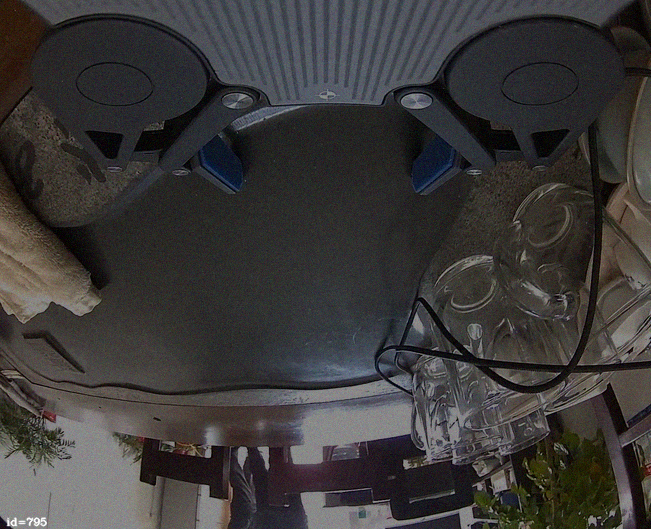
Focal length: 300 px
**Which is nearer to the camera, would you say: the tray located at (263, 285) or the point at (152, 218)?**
The point at (152, 218).

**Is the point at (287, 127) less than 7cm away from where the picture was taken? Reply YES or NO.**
NO.

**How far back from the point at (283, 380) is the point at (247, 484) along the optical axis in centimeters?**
171.0cm.

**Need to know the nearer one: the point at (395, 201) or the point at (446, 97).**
The point at (446, 97).

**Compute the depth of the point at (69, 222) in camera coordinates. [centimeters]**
15.9cm.

